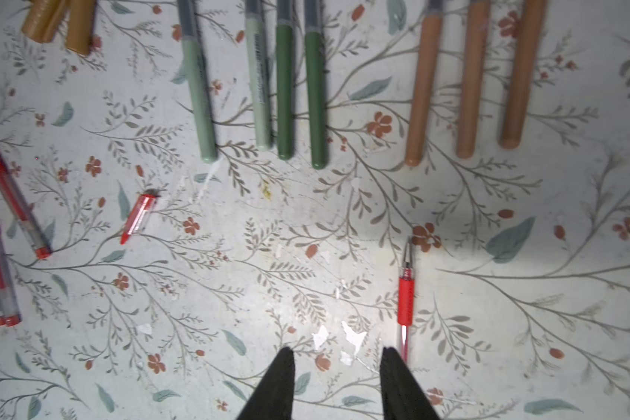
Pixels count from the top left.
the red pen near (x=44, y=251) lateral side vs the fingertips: left
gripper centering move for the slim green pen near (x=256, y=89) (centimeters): 6.0 to the left; 8.6 up
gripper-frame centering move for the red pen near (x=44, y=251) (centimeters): 27.5 to the left; 3.9 down
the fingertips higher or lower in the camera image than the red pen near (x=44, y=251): lower
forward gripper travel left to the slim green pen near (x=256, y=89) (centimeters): 13.1
